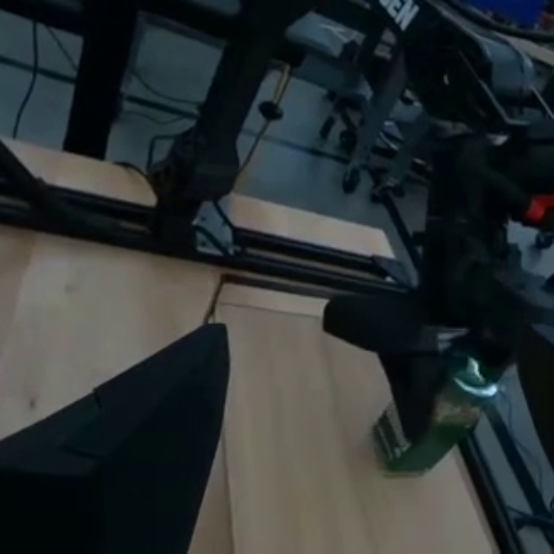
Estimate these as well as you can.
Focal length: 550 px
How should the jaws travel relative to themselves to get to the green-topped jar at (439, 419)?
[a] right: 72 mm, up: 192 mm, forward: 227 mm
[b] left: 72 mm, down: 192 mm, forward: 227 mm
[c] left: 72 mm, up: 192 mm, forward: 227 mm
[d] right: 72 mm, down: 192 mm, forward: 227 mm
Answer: [d] right: 72 mm, down: 192 mm, forward: 227 mm
